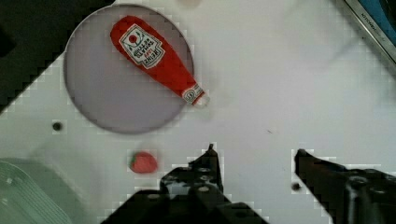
What's the distance to the table at (289, 84) from the camera position? Report lengths in millimeters. Number only.

566

Work out how far the table at (289, 84) is from the strawberry at (143, 163). Report lengths in millimeters. Number only.

318

The ketchup at (154, 58) and the plate at (100, 94): distance? Report lengths in millimeters. Number only.

129

How far away from the viewer does the ketchup at (154, 58) sit? Report lengths in millimeters. Number only.

504

What's the length of the vector from the spot at pixel (364, 39) to the spot at pixel (5, 140)? Report lengths in millimeters. Number only.

716

What's the camera depth reading for the strawberry at (143, 163)? Report lengths in millimeters. Number only.

539

